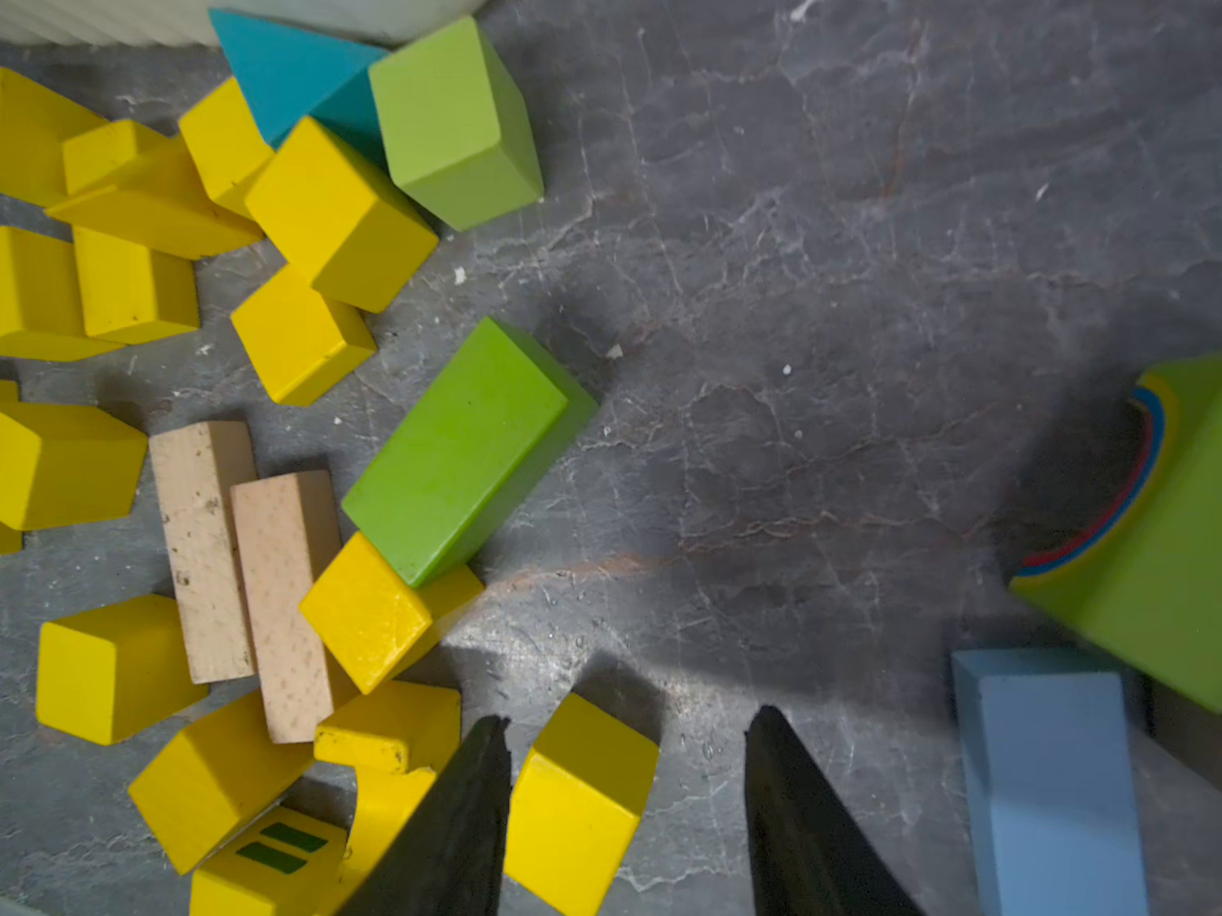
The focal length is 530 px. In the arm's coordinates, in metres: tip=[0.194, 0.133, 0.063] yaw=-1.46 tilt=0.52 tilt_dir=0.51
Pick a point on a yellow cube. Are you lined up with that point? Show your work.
Yellow cube: pixel (583, 784)
Going straight down, the gripper lands at: (666, 651)
Gap right in the image ≈ -0.015 m
Gap up in the image ≈ -0.021 m
Image right, in the arm's axes = (cos(yaw), sin(yaw)) = (cos(-1.46), sin(-1.46)) = (0.111, -0.994)
Image up, in the arm's axes = (-sin(yaw), cos(yaw)) = (0.994, 0.111)
Move = gap right × image right + gap up × image up = -0.015 × (0.111, -0.994) + (-0.021) × (0.994, 0.111) = (-0.023, 0.013) m
Goal = tip + move = (0.194, 0.133) + (-0.023, 0.013) = (0.171, 0.146) m
Distance to move = √((-0.023)² + 0.013²) = 0.026 m
Lined up (within 0.02 m)? 0.026 ≥ 0.02, so no
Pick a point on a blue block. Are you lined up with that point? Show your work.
Blue block: pixel (1055, 836)
Going straight down, the gripper lands at: (666, 651)
Gap right in the image ≈ 0.089 m
Gap up in the image ≈ -0.027 m
Image right, in the arm's axes = (cos(yaw), sin(yaw)) = (cos(-1.46), sin(-1.46)) = (0.111, -0.994)
Image up, in the arm's axes = (-sin(yaw), cos(yaw)) = (0.994, 0.111)
Move = gap right × image right + gap up × image up = 0.089 × (0.111, -0.994) + (-0.027) × (0.994, 0.111) = (-0.017, -0.091) m
Goal = tip + move = (0.194, 0.133) + (-0.017, -0.091) = (0.177, 0.042) m
Distance to move = √((-0.017)² + (-0.091)²) = 0.093 m
Lined up (within 0.02 m)? 0.093 ≥ 0.02, so no
